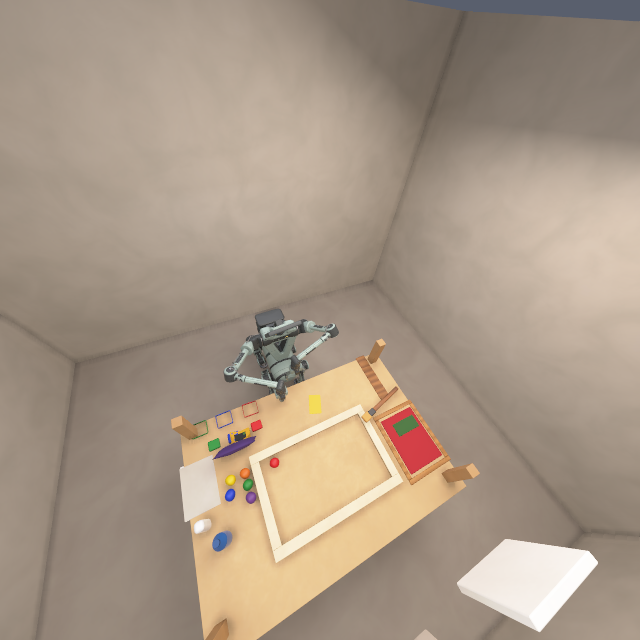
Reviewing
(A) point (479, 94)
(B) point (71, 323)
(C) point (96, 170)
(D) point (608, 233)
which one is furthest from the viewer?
(B) point (71, 323)

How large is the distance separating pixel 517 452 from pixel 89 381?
4.352 m

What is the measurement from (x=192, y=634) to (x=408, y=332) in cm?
316.8

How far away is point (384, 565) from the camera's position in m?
1.783

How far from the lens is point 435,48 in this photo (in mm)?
1821

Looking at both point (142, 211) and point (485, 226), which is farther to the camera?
point (485, 226)

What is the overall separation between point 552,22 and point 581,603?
3.477 meters

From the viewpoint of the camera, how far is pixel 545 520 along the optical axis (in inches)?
80.11

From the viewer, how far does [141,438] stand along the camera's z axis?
7.080ft

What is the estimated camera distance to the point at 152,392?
2415 millimetres

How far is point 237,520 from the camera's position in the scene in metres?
1.313

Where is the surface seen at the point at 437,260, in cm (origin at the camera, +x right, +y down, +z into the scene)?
(125.8, -63.7, 255.4)

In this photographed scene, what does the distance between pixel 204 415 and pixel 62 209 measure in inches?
75.34

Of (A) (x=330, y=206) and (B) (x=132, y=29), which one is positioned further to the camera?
(A) (x=330, y=206)

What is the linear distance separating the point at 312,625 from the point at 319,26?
3.836 meters

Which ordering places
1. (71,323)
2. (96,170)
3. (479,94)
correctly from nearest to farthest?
(96,170) < (479,94) < (71,323)

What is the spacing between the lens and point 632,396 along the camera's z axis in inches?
59.78

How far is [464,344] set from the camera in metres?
2.553

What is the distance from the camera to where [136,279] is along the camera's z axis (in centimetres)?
215.0

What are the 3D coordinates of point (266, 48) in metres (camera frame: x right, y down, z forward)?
(-0.324, -1.646, 1.446)

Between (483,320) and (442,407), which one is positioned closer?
(483,320)

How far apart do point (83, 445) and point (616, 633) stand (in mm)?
3744

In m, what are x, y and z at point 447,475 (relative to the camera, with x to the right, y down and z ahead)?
(0.793, 0.967, 1.484)
